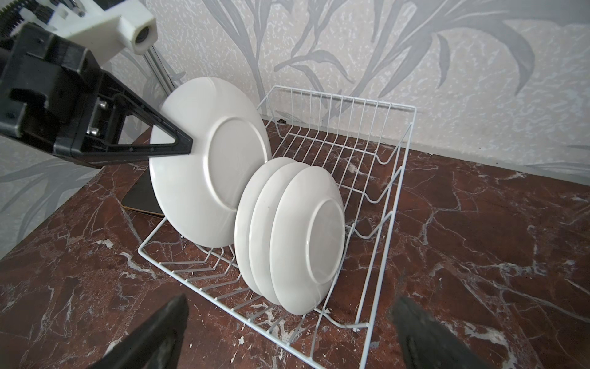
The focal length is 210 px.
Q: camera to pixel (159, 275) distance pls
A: ~40.7 cm
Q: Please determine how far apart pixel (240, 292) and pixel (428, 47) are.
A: ~55.4 cm
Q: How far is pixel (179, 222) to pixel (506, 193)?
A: ~58.9 cm
